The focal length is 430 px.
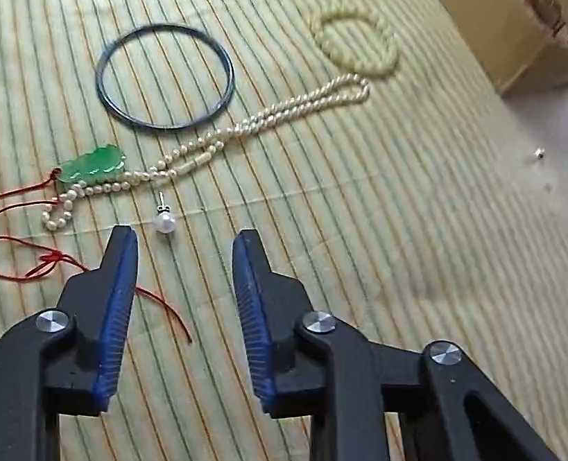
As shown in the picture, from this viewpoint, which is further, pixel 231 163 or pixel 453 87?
pixel 453 87

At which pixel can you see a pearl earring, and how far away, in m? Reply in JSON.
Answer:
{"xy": [164, 224], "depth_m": 0.172}

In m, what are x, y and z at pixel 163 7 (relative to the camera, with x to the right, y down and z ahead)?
(-0.065, -0.125, 0.210)

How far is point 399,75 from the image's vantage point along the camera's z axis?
246mm

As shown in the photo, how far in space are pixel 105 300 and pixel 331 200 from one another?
0.441 feet

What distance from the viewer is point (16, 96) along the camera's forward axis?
0.17 metres

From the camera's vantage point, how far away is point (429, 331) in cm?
19.9

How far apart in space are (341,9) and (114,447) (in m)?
0.27

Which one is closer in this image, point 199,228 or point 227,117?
point 199,228

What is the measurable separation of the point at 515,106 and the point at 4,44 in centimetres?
33.9

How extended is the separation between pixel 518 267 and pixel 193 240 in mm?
189

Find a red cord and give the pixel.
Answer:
[48,259]

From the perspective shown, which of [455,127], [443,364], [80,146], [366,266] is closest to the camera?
[443,364]

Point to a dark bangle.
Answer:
[164,77]

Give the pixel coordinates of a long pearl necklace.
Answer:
(215, 144)

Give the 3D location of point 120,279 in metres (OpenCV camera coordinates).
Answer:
(-0.037, 0.012, 0.095)

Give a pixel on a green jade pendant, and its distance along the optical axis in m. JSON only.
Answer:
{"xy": [93, 165], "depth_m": 0.170}

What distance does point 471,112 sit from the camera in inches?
10.09

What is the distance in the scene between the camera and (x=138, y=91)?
189 mm

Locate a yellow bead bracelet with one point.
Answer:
(355, 40)

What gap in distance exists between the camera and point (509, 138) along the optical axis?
26.2cm

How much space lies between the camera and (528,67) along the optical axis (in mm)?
243

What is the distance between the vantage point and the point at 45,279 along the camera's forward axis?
15.0 centimetres
